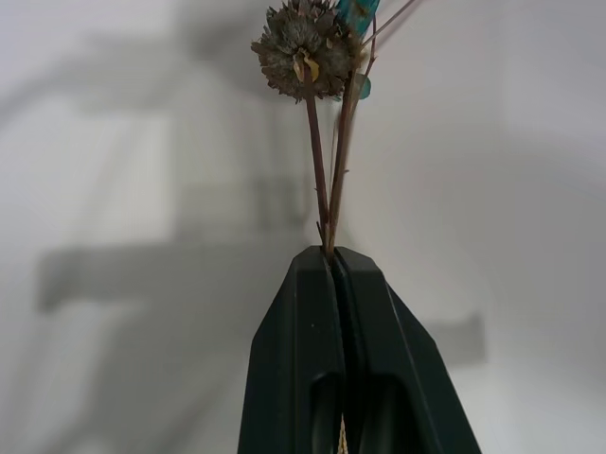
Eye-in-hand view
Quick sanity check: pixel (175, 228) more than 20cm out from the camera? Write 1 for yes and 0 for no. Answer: 0
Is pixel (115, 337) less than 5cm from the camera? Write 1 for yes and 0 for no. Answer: 0
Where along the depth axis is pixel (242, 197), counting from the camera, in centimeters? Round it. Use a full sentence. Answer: The distance between the lens and pixel (242, 197) is 11cm.
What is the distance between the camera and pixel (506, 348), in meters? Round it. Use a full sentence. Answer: From where the picture was taken, pixel (506, 348) is about 0.12m away.
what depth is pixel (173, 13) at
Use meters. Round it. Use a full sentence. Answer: Pixel (173, 13) sits 0.12m from the camera.
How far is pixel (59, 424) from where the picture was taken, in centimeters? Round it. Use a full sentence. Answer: In this image, the depth of pixel (59, 424) is roughly 10cm.
